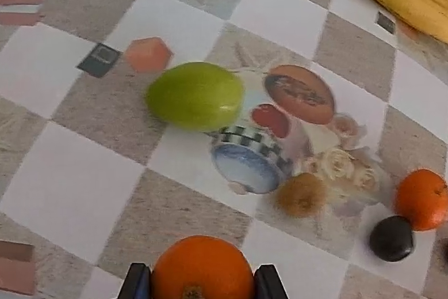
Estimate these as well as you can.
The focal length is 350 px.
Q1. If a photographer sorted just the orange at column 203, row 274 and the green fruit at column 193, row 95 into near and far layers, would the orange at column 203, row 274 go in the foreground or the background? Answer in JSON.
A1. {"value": "the foreground"}

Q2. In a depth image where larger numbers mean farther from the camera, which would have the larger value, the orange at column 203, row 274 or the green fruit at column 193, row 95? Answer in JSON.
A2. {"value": "the green fruit"}

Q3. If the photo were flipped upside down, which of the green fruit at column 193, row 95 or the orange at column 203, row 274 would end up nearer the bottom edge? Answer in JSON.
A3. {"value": "the green fruit"}

